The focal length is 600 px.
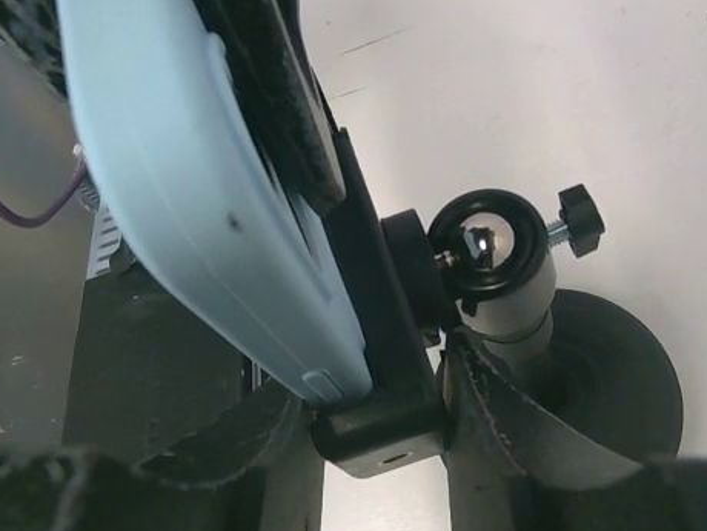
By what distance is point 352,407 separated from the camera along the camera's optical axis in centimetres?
10.9

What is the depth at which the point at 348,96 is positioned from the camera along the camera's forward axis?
0.418 meters

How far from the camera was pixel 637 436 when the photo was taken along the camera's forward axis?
236mm

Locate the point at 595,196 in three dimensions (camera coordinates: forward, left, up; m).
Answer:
(0.311, -0.129, 0.037)

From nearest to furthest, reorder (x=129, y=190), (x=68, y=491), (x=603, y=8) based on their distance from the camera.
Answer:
(x=68, y=491) < (x=129, y=190) < (x=603, y=8)

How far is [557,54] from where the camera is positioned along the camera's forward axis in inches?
14.27

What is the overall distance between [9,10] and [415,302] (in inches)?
3.38

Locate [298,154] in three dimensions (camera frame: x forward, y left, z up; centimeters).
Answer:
(8.1, 0.7, 1.5)

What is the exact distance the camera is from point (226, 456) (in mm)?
78

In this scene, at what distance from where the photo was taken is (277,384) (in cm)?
10.9

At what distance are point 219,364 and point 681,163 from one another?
27.7 cm

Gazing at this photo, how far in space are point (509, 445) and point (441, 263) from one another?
0.063 meters

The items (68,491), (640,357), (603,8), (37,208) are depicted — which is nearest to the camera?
(68,491)

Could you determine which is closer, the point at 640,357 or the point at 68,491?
the point at 68,491

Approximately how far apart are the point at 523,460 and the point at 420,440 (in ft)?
0.142

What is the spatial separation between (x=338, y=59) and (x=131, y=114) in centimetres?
40.6

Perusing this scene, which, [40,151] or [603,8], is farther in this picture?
[40,151]

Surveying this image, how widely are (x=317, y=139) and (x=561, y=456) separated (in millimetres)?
52

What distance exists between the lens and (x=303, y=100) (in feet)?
0.253

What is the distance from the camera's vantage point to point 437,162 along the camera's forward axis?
36.2 cm

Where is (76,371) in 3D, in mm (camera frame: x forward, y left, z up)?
(396, 178, -68)

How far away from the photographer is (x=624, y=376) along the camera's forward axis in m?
0.249

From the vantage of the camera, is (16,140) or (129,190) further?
(16,140)
